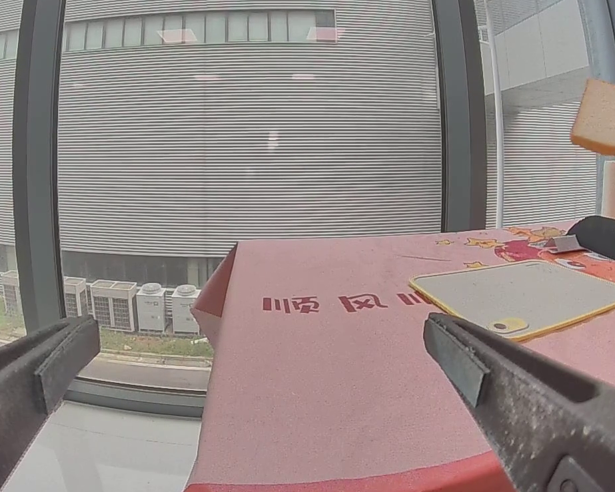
Question: Find the depth of the surface at 94,8.
Options: 895 mm | 316 mm | 188 mm | 532 mm
Answer: 895 mm

Question: So how far is the surface at 191,86 from the surface at 135,333?
Options: 3412 mm | 2221 mm | 1446 mm | 941 mm
Answer: 941 mm

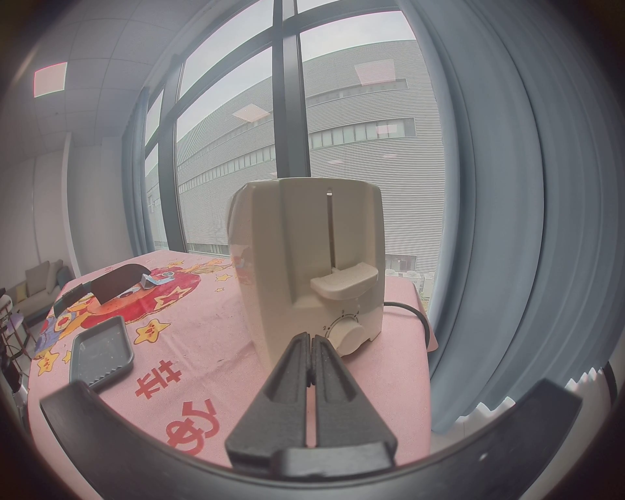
Question: Find the depth of the surface at 262,364.
Options: 264 mm | 141 mm
Answer: 141 mm

Question: So how far is the surface at 442,291 from the surface at 206,268?
Options: 266 mm | 165 mm | 429 mm | 692 mm
Answer: 692 mm

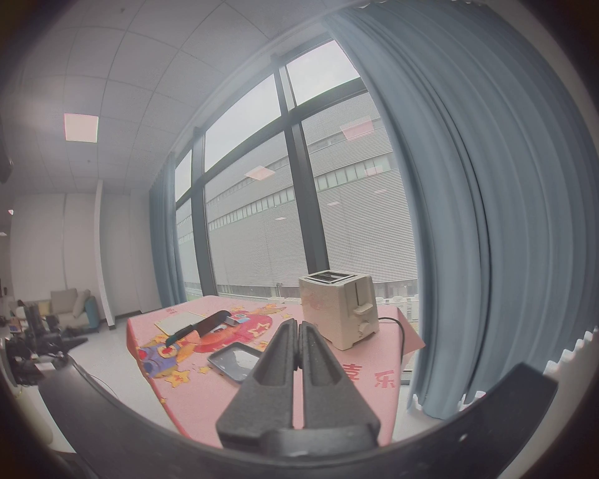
Question: Find the depth of the surface at 160,255.
Options: 1395 mm | 884 mm | 2202 mm | 560 mm
Answer: 2202 mm

Question: So how far is the surface at 216,368 from the surface at 353,309?
Options: 360 mm | 173 mm | 120 mm | 249 mm
Answer: 360 mm

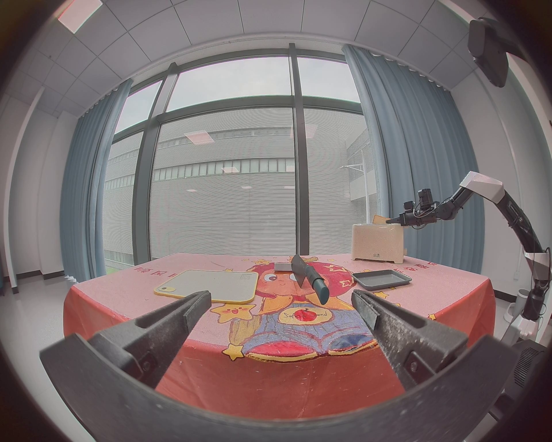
Question: Find the depth of the surface at 292,267.
Options: 476 mm | 137 mm | 255 mm
Answer: 476 mm

Question: So how far is the surface at 292,267 from the surface at 341,117?
Options: 1373 mm | 319 mm | 519 mm | 844 mm
Answer: 1373 mm

